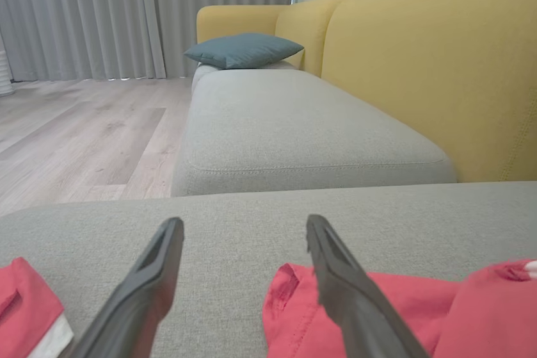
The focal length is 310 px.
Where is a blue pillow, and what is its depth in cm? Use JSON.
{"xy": [247, 49], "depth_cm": 155.6}
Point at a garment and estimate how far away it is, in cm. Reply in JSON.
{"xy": [534, 337], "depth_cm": 15.1}
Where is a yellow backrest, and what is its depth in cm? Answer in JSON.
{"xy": [500, 57], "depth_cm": 54.4}
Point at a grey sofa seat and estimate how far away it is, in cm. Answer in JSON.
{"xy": [424, 230], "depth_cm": 31.0}
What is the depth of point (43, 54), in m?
3.282
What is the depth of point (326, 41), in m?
1.441
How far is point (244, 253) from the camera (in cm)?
28.6
